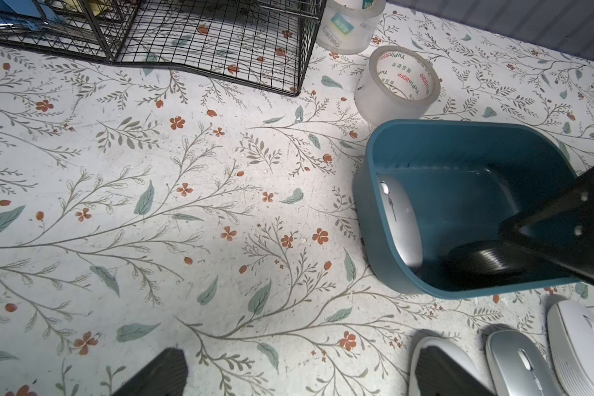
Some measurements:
### To reach the white mouse near <587, 358>, how far do I go left or right, up or down, forward or back? In mm, please. No need to be exact. Number only. Count right and up and forward as positive.
[279, -130, 92]

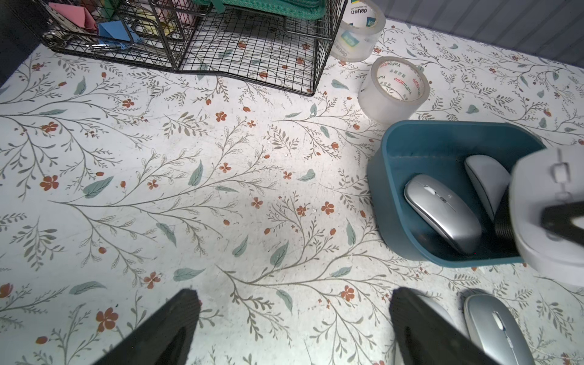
### To reach the tape roll near <400, 92>, how far do I go left or right, up or down, forward or back? In mm, please. No need to be exact. Number only. Use signs: + is right and up and forward.
[192, 57, 326]

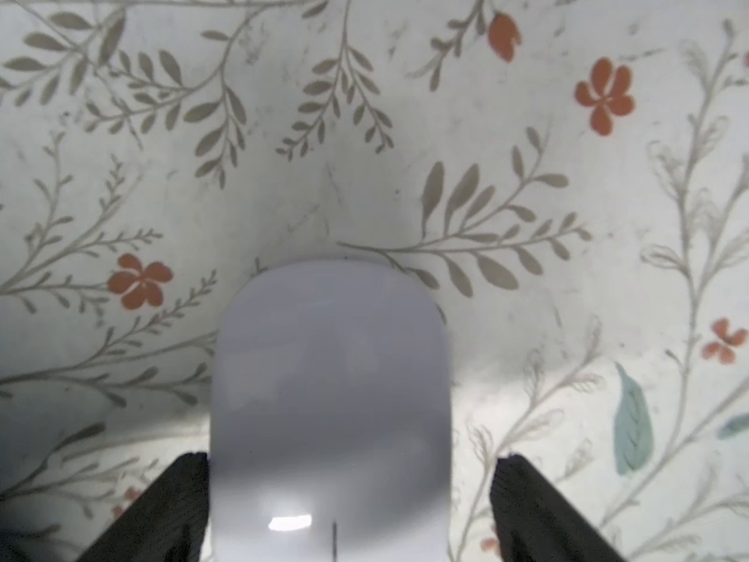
### To reach the white oval plastic mouse, how far do I go left or right, up or down, forward or back? In mm, please. No need to be exact. Number only. Use signs: + is right and up and forward.
[0, 14, 1]

